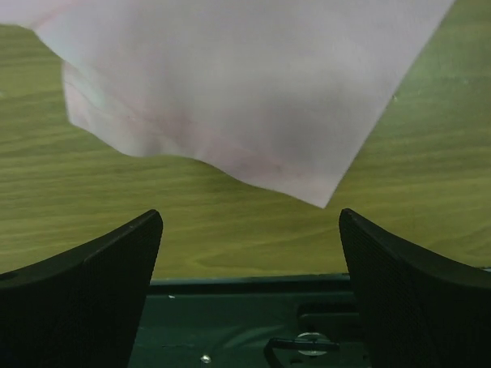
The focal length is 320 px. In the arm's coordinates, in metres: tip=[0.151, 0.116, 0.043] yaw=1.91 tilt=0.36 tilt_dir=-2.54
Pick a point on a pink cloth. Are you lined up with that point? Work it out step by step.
Pink cloth: at (263, 79)
Where the gripper would land: (256, 179)
Error right in the picture ≈ 0.005 m
Error up in the picture ≈ 0.056 m
Picture right, in the arm's axes = (cos(yaw), sin(yaw)) = (cos(1.91), sin(1.91)) = (-0.333, 0.943)
Picture up, in the arm's axes = (-sin(yaw), cos(yaw)) = (-0.943, -0.333)
Move = error right × picture right + error up × picture up = 0.005 × (-0.333, 0.943) + 0.056 × (-0.943, -0.333) = (-0.054, -0.014) m
New position = tip + move = (0.151, 0.116) + (-0.054, -0.014) = (0.097, 0.102) m
Length of the move = √((-0.054)² + (-0.014)²) = 0.056 m
Lined up (within 0.02 m)? 0.056 ≥ 0.02, so no
